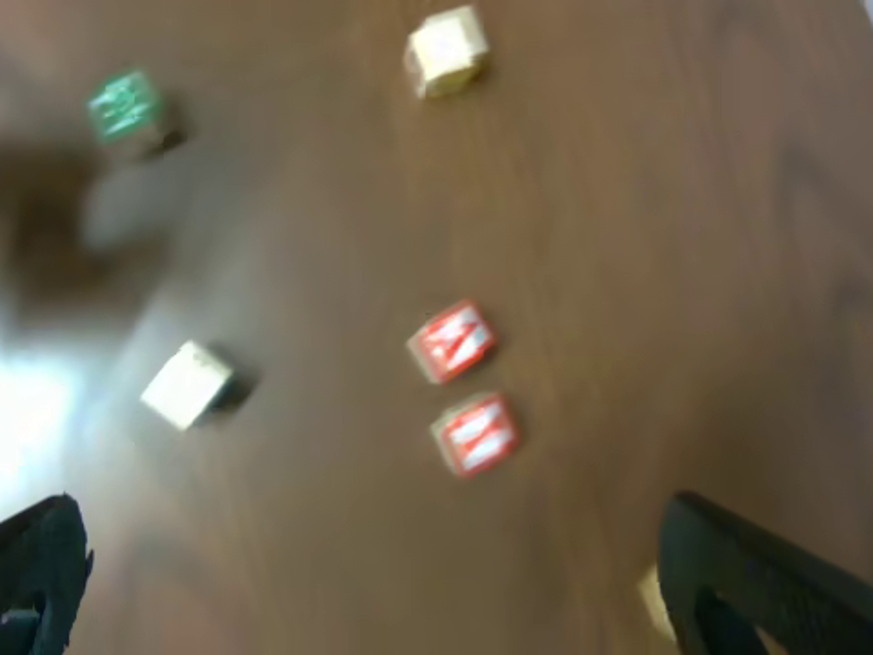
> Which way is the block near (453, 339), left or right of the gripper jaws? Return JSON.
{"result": "right"}
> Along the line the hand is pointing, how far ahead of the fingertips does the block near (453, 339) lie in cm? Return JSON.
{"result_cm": 22.5}
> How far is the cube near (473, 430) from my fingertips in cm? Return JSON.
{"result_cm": 24.0}
